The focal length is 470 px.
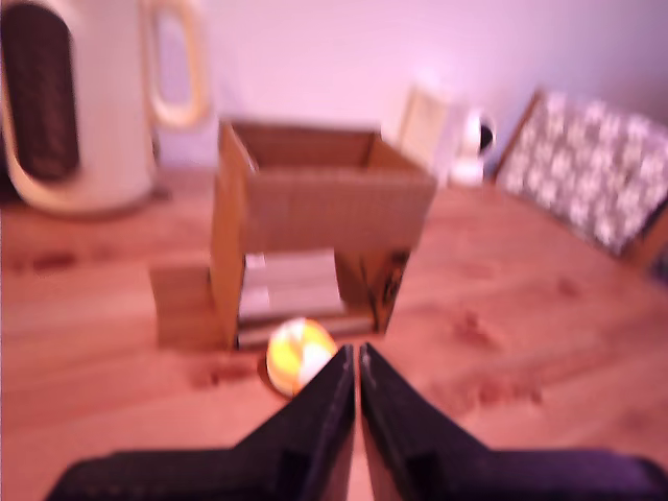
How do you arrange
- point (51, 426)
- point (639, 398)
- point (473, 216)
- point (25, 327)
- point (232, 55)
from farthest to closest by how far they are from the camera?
point (473, 216), point (232, 55), point (639, 398), point (25, 327), point (51, 426)

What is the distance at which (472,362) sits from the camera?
0.457 meters

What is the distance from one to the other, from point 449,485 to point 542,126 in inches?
35.88

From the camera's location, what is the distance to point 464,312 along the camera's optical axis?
0.524 meters

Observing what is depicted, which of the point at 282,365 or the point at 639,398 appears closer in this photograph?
the point at 282,365

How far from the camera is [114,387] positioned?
36.0cm

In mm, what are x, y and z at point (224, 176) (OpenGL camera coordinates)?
(-93, 65, -391)

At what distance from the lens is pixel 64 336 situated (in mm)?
392

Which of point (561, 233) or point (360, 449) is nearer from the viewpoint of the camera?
point (360, 449)

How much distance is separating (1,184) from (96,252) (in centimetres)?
18.8

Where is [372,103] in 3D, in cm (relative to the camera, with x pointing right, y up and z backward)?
(5.9, 25.5, -79.5)

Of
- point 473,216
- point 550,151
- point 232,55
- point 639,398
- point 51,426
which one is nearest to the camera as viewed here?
point 51,426

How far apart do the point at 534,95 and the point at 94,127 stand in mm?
741

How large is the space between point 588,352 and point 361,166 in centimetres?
31.1

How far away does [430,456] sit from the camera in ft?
0.189

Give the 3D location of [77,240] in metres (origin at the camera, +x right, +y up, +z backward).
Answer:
(-0.276, 0.015, -0.505)

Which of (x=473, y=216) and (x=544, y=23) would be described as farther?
(x=544, y=23)

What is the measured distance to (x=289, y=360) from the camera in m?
0.373

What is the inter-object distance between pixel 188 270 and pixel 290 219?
198mm

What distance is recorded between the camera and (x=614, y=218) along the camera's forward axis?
74.9 centimetres

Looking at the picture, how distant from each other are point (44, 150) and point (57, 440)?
0.290 m

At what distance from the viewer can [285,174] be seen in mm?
327

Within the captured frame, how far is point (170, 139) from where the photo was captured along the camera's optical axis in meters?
0.673
